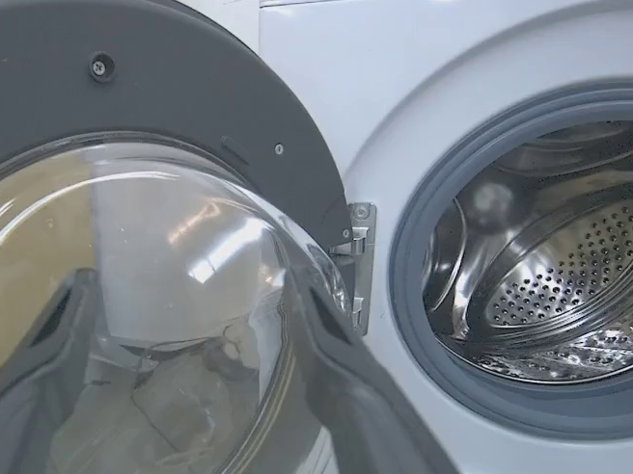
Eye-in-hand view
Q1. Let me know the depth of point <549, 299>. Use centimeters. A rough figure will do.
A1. 81 cm

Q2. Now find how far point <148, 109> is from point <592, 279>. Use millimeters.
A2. 724 mm

